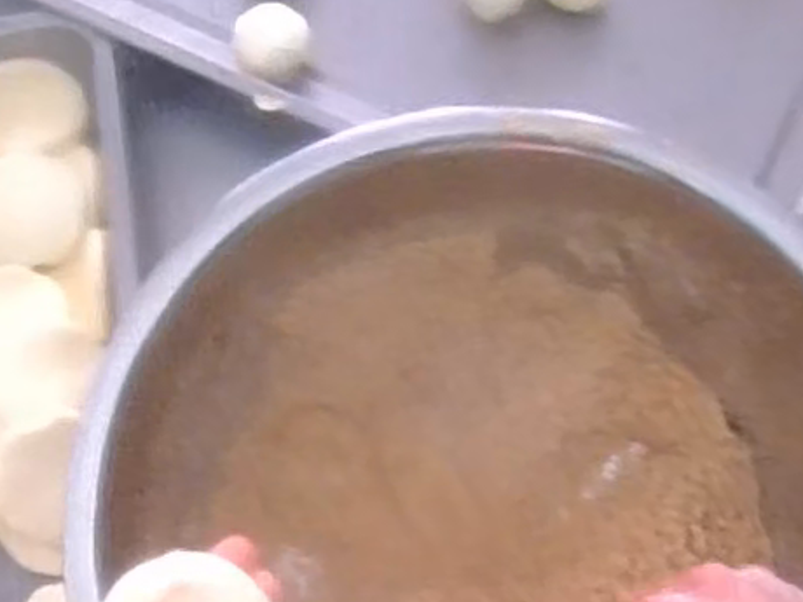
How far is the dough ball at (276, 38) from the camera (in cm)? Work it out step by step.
Edges: (274, 1), (274, 84)
Real size ≈ 5.1 cm
Size in the image = 84 − 1 = 83 px
Focal length ≈ 1120 px
Depth = focal length × real size ÷ size in the image = 1120 × 5.1 ÷ 83 = 68.8 cm
